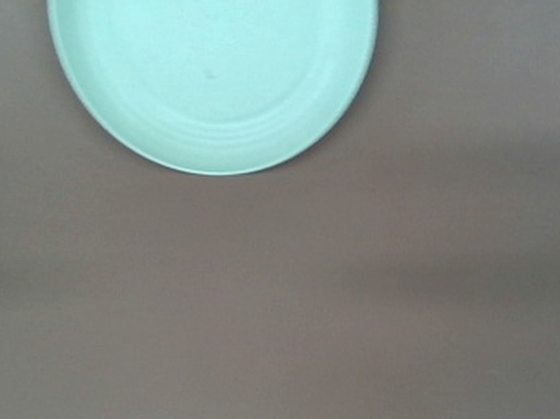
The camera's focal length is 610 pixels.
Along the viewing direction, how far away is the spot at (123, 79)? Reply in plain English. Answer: Roughly 464 mm.
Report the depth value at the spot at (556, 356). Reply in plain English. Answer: The spot at (556, 356) sits about 542 mm away.
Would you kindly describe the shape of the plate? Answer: The plate appears to be round, with its top cut off by the edge of the photo.
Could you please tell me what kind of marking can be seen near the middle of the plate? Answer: A small, faint dark smudge
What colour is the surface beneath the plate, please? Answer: Greyish brown
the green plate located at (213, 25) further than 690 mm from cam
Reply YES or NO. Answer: NO
